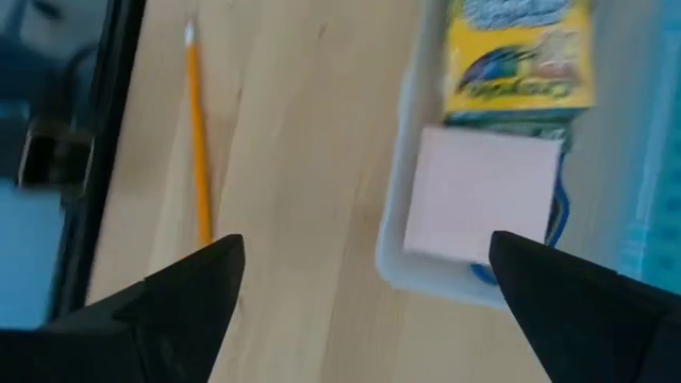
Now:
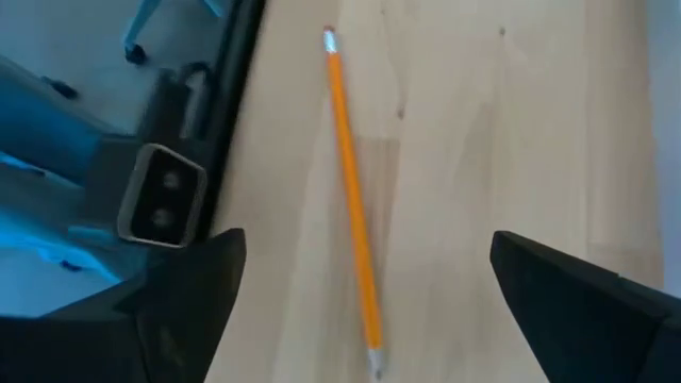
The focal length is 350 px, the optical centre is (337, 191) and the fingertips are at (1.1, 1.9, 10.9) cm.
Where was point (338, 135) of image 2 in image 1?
[193, 117]
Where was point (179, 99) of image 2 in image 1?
[67, 85]
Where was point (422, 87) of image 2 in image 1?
[257, 74]
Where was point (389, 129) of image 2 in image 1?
[231, 105]
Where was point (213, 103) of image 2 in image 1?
[104, 79]
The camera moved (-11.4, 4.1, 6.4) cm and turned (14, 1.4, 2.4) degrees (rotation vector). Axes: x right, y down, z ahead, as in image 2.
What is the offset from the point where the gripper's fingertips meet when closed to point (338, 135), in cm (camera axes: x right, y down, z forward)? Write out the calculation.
Same point in image 1: (193, 117)
Lens distortion: small
Without the rotation = (193, 117) rotated by (-14, -1.4, -2.4) degrees = (185, 209)
Parallax in x = 185 - 338 = -153 px
Pixels from centre = 185 - 337 = -152 px
Depth = (focal length · move right - pixels from centre · move ahead) / parallax = (350 · (-11.4) - (-152) · 6.4) / (-153) = (-3990 - (-972.8)) / (-153) = -3017.2 / (-153) = 19.7 cm
Right of the camera = (x - centre x) · depth / focal length = (338 - 337) · 19.7 / 350 = 0.1 cm
Down from the camera = (y - centre y) · depth / focal length = (135 - 191) · 19.7 / 350 = -3.2 cm
Offset = (right, down, depth) - fingertips = (0.1, -3.2, 19.7) - (1.1, 1.9, 10.9) = (-1.0, -5.1, 8.8) cm
Between the fingers? no
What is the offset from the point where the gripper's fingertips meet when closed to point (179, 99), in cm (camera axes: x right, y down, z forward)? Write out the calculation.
Same point in image 1: (67, 85)
Lens distortion: small
Without the rotation = (67, 85) rotated by (-14, -1.4, -2.4) degrees = (62, 184)
Parallax in x = 62 - 179 = -117 px
Pixels from centre = 62 - 337 = -275 px
Depth = (focal length · move right - pixels from centre · move ahead) / parallax = (350 · (-11.4) - (-275) · 6.4) / (-117) = (-3990 - (-1760)) / (-117) = -2230 / (-117) = 19.1 cm
Right of the camera = (x - centre x) · depth / focal length = (179 - 337) · 19.1 / 350 = -8.6 cm
Down from the camera = (y - centre y) · depth / focal length = (99 - 191) · 19.1 / 350 = -5.0 cm
Offset = (right, down, depth) - fingertips = (-8.6, -5.0, 19.1) - (1.1, 1.9, 10.9) = (-9.7, -6.9, 8.2) cm
Between the fingers? no
